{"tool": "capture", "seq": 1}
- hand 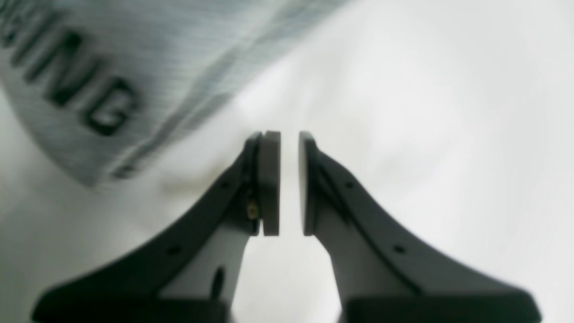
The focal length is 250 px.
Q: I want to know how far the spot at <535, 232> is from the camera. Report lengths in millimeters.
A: 202 millimeters
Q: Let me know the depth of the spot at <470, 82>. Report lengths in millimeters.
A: 197 millimeters
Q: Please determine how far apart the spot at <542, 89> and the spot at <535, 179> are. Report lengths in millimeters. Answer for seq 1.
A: 78 millimeters
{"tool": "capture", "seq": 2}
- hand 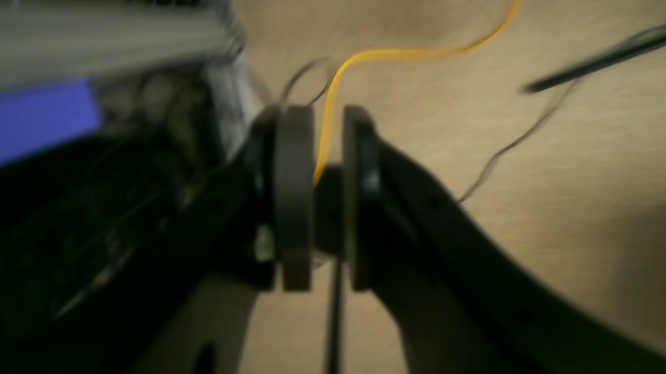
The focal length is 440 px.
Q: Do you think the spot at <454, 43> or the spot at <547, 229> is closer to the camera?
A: the spot at <454, 43>
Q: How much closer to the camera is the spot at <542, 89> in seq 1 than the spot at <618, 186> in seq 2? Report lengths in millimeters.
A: 569 millimeters
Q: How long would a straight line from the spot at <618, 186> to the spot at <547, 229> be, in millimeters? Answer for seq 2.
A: 141 millimeters
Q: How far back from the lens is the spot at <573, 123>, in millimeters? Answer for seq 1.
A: 211 millimeters
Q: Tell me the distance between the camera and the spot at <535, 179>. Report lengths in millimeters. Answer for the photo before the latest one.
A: 203 millimeters
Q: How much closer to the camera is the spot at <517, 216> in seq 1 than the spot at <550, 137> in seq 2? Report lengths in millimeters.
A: 554 millimeters
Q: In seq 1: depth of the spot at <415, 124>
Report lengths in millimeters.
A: 191 millimeters
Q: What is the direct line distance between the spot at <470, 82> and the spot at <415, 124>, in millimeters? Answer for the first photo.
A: 60 millimeters
